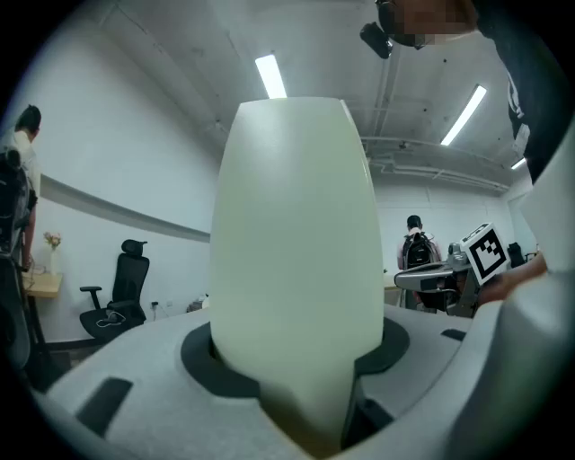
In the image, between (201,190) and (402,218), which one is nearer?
(201,190)

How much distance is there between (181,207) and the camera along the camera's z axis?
1.59m

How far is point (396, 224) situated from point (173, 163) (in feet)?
12.96

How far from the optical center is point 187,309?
164.1 cm

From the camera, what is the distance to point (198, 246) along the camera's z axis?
6.535ft

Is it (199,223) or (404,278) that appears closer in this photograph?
(404,278)

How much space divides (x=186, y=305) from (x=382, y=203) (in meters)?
4.03

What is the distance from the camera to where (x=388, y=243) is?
2.36 meters

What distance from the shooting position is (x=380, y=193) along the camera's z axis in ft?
8.38

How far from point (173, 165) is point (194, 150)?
1.568 feet

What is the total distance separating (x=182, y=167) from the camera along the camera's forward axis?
1.53 m

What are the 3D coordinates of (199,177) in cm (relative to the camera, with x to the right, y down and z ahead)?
(-143.4, -83.9, 185.7)

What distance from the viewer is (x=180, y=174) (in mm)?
1506

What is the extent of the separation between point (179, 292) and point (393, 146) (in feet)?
14.84

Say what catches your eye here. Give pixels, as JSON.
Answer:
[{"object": "board", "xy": [296, 234]}, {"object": "backpack", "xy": [415, 247]}]

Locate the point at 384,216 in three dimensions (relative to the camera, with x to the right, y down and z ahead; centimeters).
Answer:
(193.4, -28.7, 246.8)

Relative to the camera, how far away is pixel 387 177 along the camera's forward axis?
256.9 centimetres
